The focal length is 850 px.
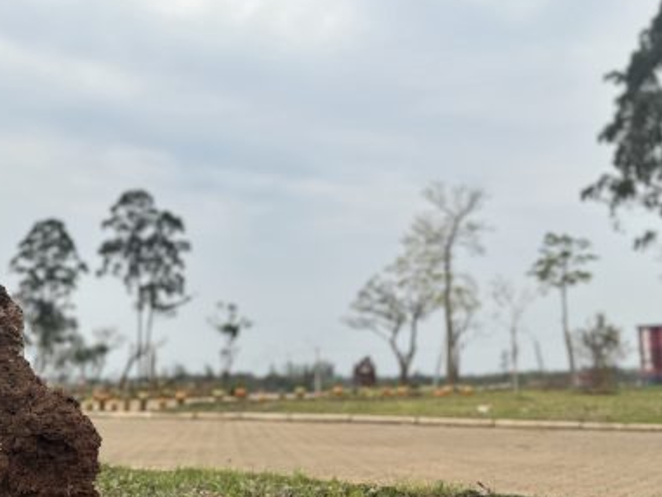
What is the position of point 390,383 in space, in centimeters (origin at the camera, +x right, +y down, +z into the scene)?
(240, 552, 3490)

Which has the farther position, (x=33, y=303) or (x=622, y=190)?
(x=33, y=303)

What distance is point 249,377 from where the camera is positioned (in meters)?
31.3

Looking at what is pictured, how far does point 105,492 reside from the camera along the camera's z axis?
184 inches

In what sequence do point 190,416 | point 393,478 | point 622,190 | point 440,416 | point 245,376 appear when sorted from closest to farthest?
point 393,478
point 440,416
point 190,416
point 622,190
point 245,376

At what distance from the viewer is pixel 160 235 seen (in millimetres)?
33120

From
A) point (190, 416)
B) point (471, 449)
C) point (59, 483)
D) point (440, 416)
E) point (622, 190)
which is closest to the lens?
point (59, 483)

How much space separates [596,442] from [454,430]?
2.54m

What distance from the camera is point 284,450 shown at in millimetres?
8806

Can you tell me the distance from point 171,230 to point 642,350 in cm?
2108

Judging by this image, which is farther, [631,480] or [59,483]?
[631,480]

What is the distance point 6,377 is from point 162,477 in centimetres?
290

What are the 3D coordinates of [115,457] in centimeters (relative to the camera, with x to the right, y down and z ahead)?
(-215, 209, 830)

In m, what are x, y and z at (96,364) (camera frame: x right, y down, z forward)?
(-9.46, 4.66, 33.72)

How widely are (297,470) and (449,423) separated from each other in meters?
6.32

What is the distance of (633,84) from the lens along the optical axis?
26.3 meters

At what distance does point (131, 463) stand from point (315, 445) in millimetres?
2505

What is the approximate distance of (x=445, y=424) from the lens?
12.1m

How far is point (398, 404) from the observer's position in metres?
19.0

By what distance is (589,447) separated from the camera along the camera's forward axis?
337 inches

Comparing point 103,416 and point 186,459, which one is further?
point 103,416

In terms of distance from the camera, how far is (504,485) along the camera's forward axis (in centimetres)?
568

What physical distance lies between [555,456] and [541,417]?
16.0 ft
